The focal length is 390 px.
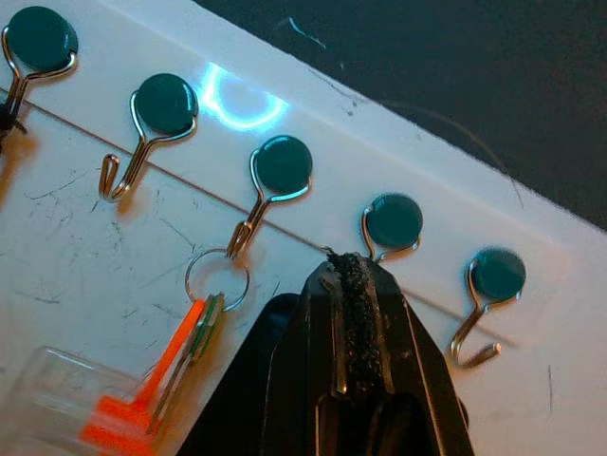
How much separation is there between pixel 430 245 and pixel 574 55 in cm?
9.2

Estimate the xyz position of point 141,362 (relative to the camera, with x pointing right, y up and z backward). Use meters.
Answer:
(-0.057, -0.049, -0.134)

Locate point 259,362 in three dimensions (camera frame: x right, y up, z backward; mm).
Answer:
(-9, -28, -76)

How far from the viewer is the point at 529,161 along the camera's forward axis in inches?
5.63

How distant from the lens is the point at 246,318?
0.14 meters

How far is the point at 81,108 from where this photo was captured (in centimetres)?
12.7

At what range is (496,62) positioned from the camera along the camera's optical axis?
14.2cm

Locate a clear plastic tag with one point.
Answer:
(53, 398)

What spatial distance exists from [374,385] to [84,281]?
0.367 feet

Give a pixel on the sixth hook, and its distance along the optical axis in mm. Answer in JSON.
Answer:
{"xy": [392, 229], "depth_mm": 133}

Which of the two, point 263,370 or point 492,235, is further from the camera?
point 492,235

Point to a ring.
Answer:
(216, 279)

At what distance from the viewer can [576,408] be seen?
0.483ft

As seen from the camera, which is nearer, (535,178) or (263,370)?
(263,370)

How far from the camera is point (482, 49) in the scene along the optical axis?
0.14m

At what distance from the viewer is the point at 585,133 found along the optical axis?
5.72 inches

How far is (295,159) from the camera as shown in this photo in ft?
0.43

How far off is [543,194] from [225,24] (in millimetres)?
131

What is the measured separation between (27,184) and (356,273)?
0.12m
